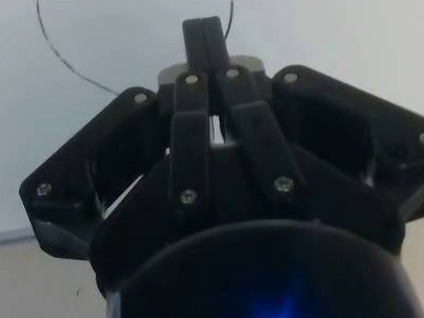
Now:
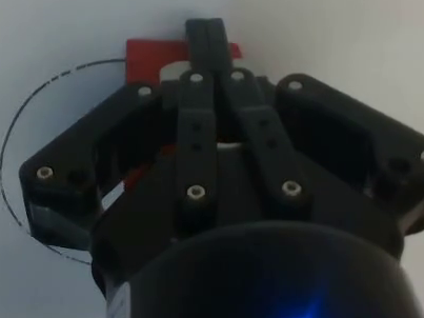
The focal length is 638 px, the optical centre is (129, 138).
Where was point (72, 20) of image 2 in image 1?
out of view
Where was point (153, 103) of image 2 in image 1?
moved
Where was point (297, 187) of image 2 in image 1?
moved
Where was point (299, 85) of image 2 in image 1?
moved
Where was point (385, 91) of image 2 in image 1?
out of view
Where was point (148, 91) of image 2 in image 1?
moved
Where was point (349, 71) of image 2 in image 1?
out of view
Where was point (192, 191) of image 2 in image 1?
moved
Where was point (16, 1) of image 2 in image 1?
out of view
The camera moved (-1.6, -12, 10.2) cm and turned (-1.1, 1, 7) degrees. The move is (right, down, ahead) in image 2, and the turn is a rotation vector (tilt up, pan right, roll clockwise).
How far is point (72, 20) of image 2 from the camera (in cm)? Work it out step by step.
In image 1: out of view, so can't triangulate
Depth: about 27.5 cm
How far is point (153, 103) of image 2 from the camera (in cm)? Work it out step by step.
In image 1: it moved, so can't triangulate
Depth: about 18.4 cm
